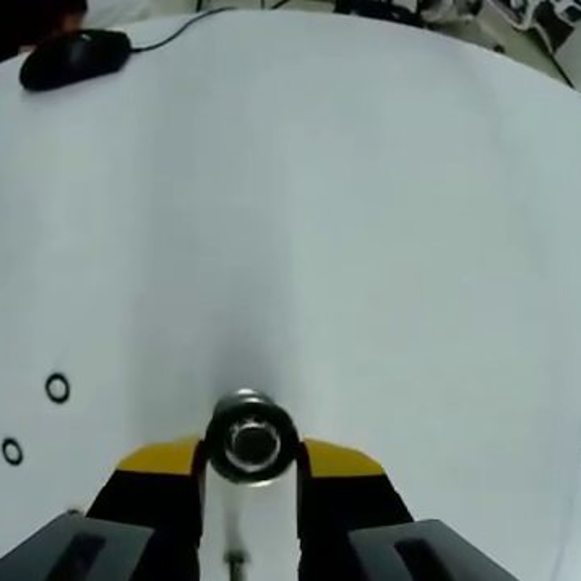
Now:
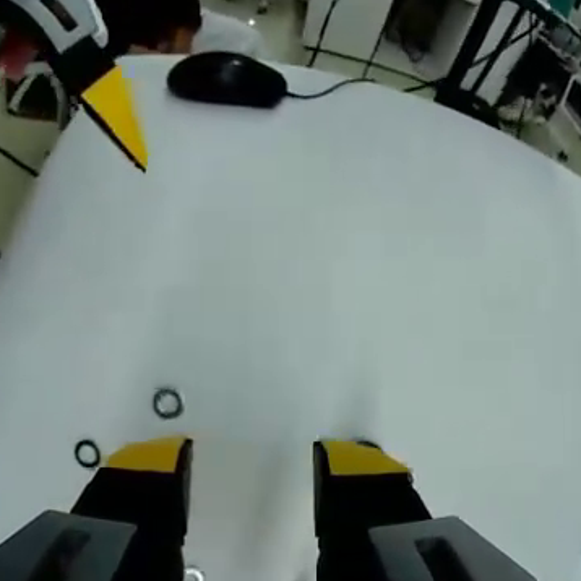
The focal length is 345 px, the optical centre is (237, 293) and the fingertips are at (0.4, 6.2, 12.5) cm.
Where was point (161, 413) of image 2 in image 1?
[55, 398]
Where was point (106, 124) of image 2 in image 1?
out of view
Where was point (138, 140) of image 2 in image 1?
out of view
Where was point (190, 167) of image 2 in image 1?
[50, 157]
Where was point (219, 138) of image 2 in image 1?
[75, 118]
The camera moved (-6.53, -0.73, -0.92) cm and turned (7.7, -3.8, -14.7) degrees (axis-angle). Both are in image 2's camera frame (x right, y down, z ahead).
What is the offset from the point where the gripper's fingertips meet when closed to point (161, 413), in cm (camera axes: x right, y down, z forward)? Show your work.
Match in image 1: (55, 398)
Lens distortion: too large to triangulate
Depth ≈ 18.7 cm
Right of the camera ≈ -4.4 cm
Down from the camera ≈ 6.9 cm
From the fingertips = (right, down, depth) - fingertips = (-4.4, 6.9, 18.7) - (0.4, 6.2, 12.5) = (-4.8, 0.7, 6.2) cm
Is that point where the fingertips would close? no
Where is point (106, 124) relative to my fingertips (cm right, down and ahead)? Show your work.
Match in image 1: out of view, so can't triangulate
Depth ≈ 13.0 cm
Right of the camera ≈ -5.7 cm
Down from the camera ≈ -7.4 cm
From the fingertips = (right, down, depth) - fingertips = (-5.7, -7.4, 13.0) - (0.4, 6.2, 12.5) = (-6.1, -13.6, 0.5) cm
Is that point where the fingertips would close? no
